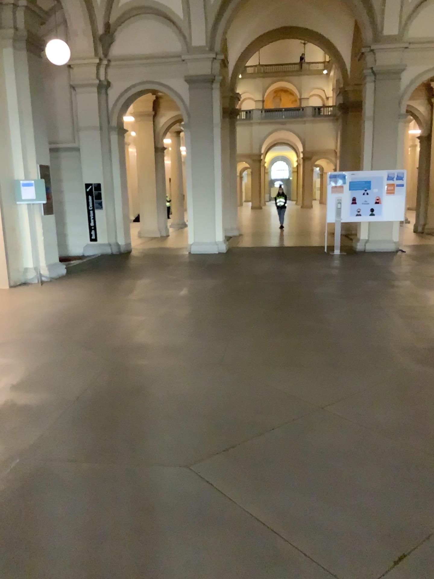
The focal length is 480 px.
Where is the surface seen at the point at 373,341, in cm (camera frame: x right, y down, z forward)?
(157, 58, 484)

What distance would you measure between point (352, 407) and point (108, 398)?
1796 mm

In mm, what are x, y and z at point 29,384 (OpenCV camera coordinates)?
(-1518, 824, 3930)

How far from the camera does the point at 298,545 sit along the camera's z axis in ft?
6.91

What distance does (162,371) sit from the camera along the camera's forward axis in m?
4.18

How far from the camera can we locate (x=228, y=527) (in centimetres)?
223

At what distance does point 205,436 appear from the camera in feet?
10.0

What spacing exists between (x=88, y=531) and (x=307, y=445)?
1.35 meters

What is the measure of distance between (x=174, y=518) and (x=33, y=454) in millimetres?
1060

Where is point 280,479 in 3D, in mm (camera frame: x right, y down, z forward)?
(343, 1048, 2582)

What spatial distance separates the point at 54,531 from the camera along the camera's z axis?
2.22m

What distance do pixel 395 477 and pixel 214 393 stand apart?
149cm

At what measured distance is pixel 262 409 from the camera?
3.43 metres

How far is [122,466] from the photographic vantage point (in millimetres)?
2736

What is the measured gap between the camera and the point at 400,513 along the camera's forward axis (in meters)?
2.31

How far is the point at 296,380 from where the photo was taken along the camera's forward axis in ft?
12.9
